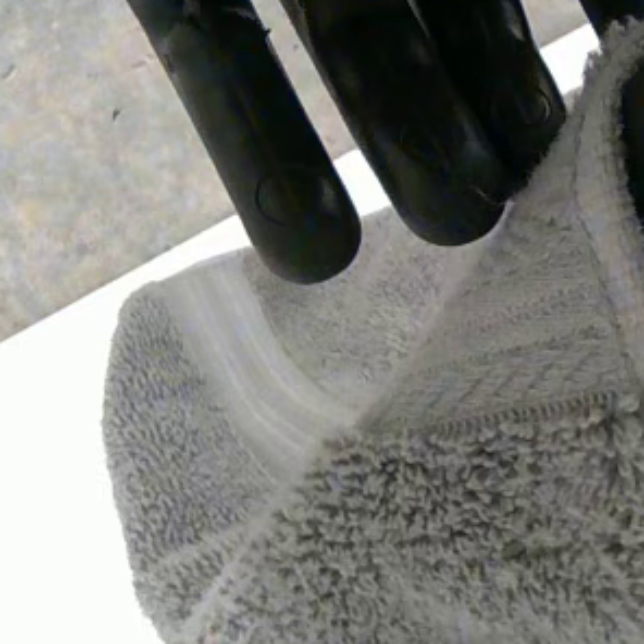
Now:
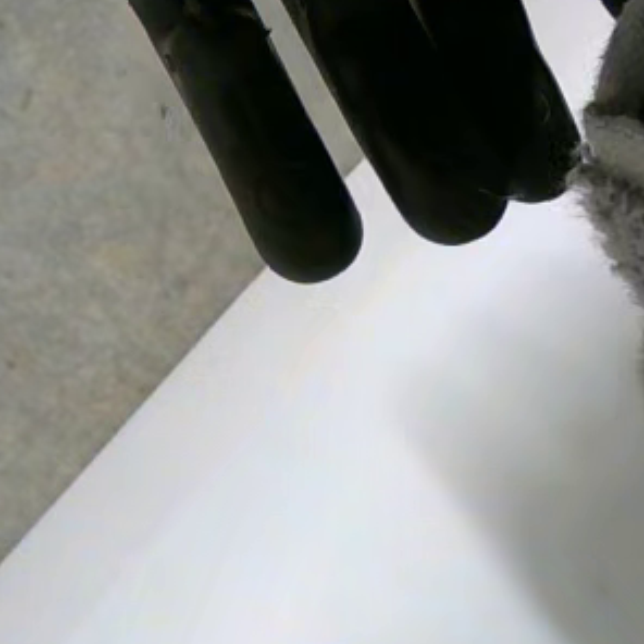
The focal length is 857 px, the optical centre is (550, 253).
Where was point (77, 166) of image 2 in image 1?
[29, 133]
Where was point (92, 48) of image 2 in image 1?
[76, 49]
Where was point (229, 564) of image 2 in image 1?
[34, 475]
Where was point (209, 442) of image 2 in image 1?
[55, 382]
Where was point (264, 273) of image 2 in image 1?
[151, 262]
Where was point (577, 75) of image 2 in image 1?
hidden
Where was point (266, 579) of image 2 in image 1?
[57, 491]
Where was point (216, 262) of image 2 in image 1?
[116, 241]
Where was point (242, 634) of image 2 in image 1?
[24, 524]
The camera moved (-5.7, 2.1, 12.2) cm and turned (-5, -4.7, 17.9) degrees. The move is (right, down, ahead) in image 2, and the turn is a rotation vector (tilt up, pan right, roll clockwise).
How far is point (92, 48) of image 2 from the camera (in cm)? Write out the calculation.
Match in image 1: (76, 49)
Lens distortion: small
Without the rotation = (76, 49) rotated by (5, 4.7, -17.9) degrees = (107, 123)
Disparity in y = 123 - 48 = 75 px
Pixels from centre = 123 - 253 = -130 px
Depth = (focal length × move down - pixels from centre × move ahead) / disparity = (857 × 2.1 - (-130) × 12.2) / 75 = (1799.7 - (-1586)) / 75 = 3385.7 / 75 = 45.1 cm
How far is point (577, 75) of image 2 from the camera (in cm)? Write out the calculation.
Match in image 1: hidden, so can't triangulate
Depth by eye ≈ 40.6 cm
